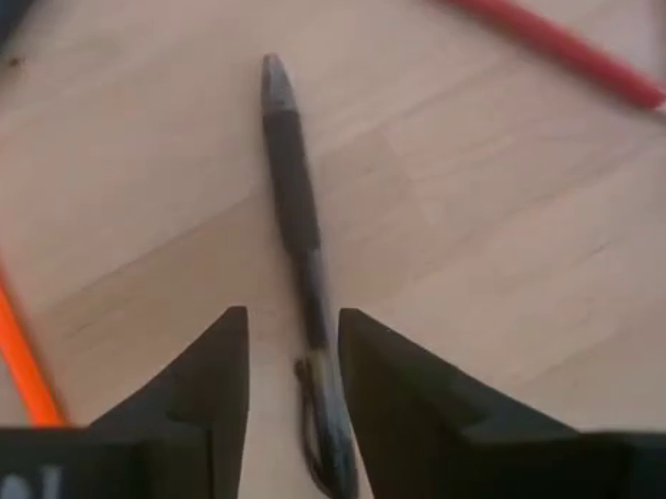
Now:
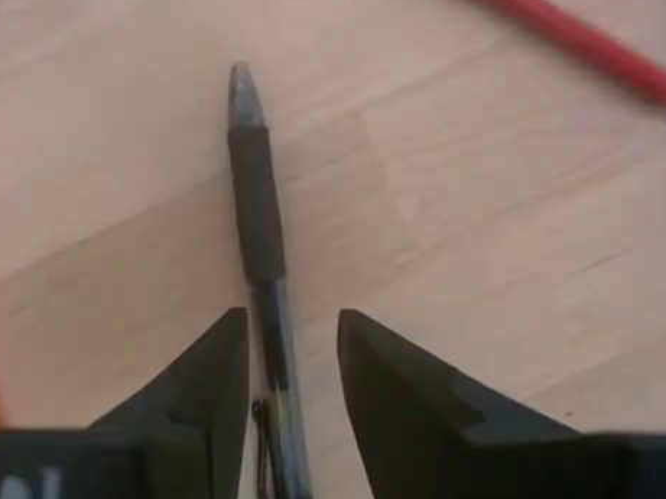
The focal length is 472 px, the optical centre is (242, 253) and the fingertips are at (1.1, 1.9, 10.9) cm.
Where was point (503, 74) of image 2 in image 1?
[510, 87]
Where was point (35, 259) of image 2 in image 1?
[97, 279]
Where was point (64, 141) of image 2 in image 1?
[118, 167]
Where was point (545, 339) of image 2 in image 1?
[549, 325]
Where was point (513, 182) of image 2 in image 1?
[521, 185]
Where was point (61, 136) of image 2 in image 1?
[115, 163]
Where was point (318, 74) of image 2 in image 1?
[350, 92]
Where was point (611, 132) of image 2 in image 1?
[604, 135]
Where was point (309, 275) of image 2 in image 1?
[347, 274]
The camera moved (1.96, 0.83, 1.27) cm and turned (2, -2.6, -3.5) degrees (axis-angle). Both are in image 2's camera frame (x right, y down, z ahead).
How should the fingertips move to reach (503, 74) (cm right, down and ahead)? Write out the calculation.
Same point in image 1: (510, 87)
Lens distortion: small
Without the rotation = (510, 87) rotated by (-2, 2.6, 3.5) degrees = (545, 118)
Shift in y = 118 − 74 = 44 px
Pixels from centre = 118 − 253 = -135 px
Depth = (focal length × move down − pixels from centre × move ahead) ÷ shift = (472 × 0.83 − (-135) × 1.27) ÷ 44 = (391.76 − (-171.45)) ÷ 44 = 563.21 ÷ 44 = 12.8 cm
Right of the camera = (x − centre x) × depth ÷ focal length = (503 − 242) × 12.8 ÷ 472 = 7.1 cm
Down from the camera = (y − centre y) × depth ÷ focal length = (74 − 253) × 12.8 ÷ 472 = -4.9 cm
From the fingertips = (right, down, depth) − fingertips = (7.1, -4.9, 12.8) − (1.1, 1.9, 10.9) = (6.0, -6.8, 1.9) cm
Is that point where the fingertips would close? no
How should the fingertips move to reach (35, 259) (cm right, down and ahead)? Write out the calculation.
Same point in image 1: (97, 279)
Lens distortion: small
Without the rotation = (97, 279) rotated by (-2, 2.6, 3.5) degrees = (118, 287)
Shift in x = 118 − 35 = 83 px
Pixels from centre = 118 − 242 = -124 px
Depth = (focal length × move right − pixels from centre × move ahead) ÷ shift = (472 × 1.96 − (-124) × 1.27) ÷ 83 = (925.12 − (-157.48)) ÷ 83 = 1082.6 ÷ 83 = 13.0 cm
Right of the camera = (x − centre x) × depth ÷ focal length = (35 − 242) × 13.0 ÷ 472 = -5.7 cm
Down from the camera = (y − centre y) × depth ÷ focal length = (259 − 253) × 13.0 ÷ 472 = 0.2 cm
From the fingertips = (right, down, depth) − fingertips = (-5.7, 0.2, 13.0) − (1.1, 1.9, 10.9) = (-6.8, -1.7, 2.1) cm
Is that point where the fingertips would close? no
